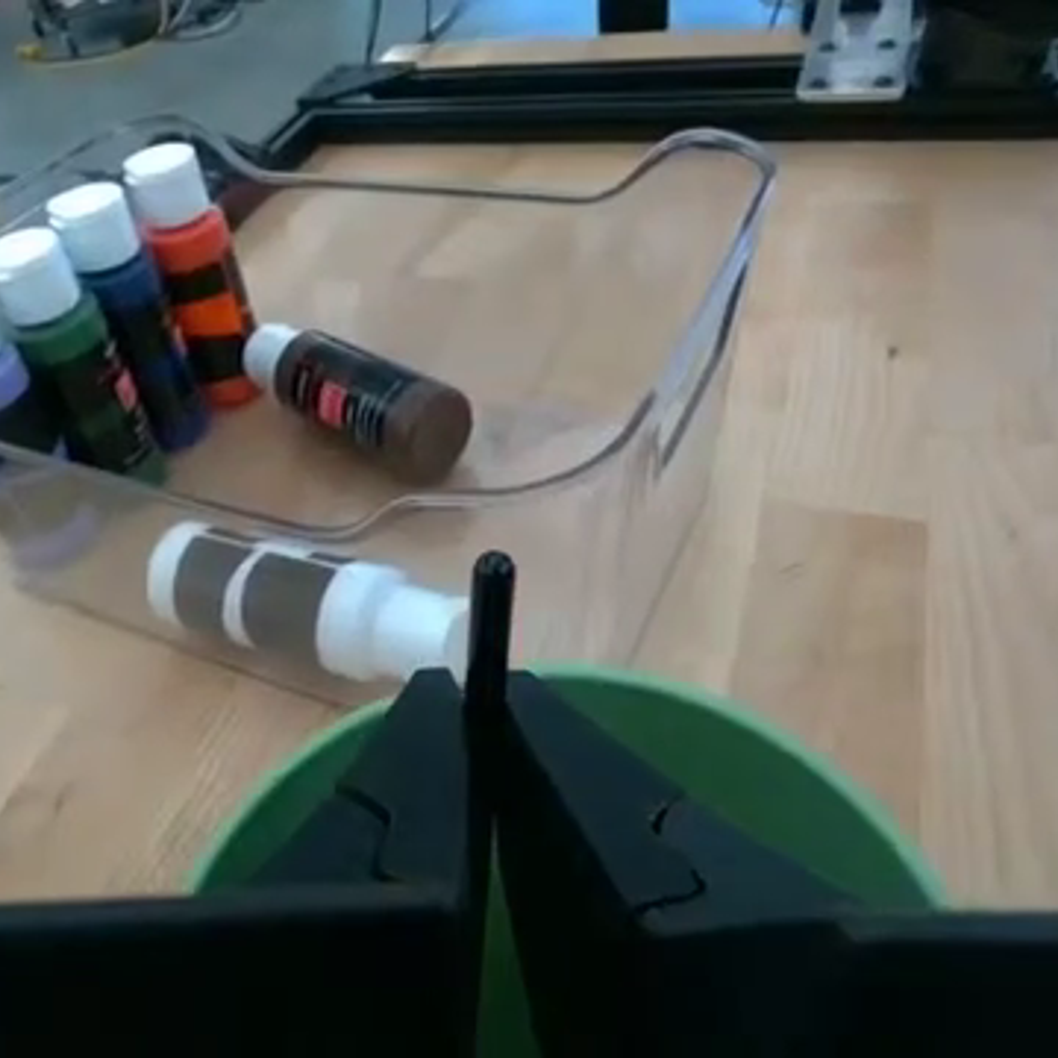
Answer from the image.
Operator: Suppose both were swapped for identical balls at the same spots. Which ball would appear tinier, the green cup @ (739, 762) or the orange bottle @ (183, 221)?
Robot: the orange bottle
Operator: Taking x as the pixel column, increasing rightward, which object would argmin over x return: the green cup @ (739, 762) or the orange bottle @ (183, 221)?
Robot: the orange bottle
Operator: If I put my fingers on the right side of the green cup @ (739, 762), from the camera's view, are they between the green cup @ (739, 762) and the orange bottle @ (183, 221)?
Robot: no
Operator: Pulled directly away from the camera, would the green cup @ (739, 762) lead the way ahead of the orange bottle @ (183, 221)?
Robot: no
